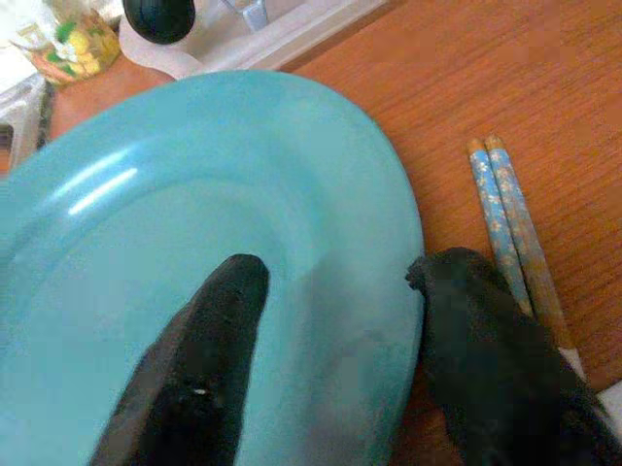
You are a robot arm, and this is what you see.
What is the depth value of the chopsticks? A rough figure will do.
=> roughly 0.13m
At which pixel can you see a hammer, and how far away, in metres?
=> The camera can't see the hammer from here.
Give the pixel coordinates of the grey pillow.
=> I can't tell, because I don't see any grey pillow.
